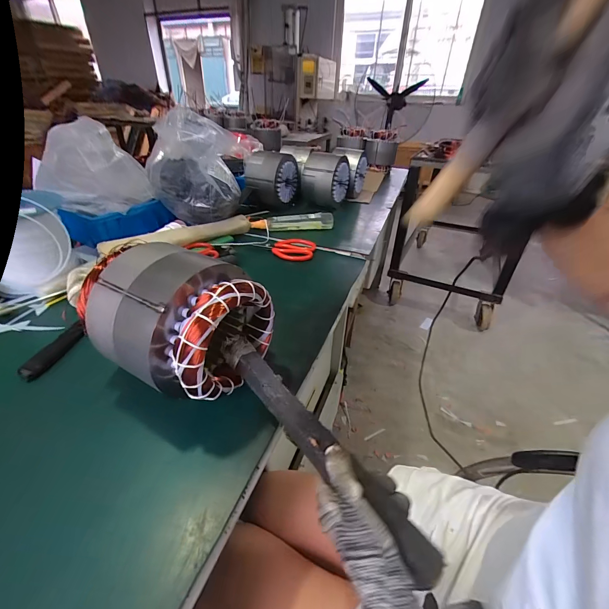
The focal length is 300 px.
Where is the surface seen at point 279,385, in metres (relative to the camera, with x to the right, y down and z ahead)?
(-0.027, 0.088, 0.329)

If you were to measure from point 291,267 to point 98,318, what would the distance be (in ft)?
1.256

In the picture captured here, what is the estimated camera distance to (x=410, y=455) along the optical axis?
109.3 centimetres

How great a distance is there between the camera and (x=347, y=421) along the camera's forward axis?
115.8cm

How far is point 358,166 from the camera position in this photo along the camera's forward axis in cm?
101.1

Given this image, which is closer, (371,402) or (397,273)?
(371,402)

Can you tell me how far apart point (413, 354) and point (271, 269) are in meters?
1.087

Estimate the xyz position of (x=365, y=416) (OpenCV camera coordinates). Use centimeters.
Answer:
(23.9, 44.0, 119.4)

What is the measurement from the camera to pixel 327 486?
11.81 inches

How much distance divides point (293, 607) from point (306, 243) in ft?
2.011

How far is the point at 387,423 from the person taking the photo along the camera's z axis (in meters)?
1.192

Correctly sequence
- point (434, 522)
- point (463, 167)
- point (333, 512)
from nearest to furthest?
point (463, 167) < point (333, 512) < point (434, 522)

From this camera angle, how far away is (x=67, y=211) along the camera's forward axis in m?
0.611

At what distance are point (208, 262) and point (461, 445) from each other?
1.187 metres

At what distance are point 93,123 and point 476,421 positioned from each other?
4.972 feet

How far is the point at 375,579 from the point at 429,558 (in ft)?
0.214

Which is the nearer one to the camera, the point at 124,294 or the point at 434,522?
the point at 124,294

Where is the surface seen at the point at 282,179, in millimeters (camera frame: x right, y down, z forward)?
(-67, -377, 911)

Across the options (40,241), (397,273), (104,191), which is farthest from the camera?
(397,273)

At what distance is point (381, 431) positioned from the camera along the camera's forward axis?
114.8 centimetres

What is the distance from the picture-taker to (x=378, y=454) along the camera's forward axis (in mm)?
1071

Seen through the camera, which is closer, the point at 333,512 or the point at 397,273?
the point at 333,512

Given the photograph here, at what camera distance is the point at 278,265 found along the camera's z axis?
63.6 centimetres
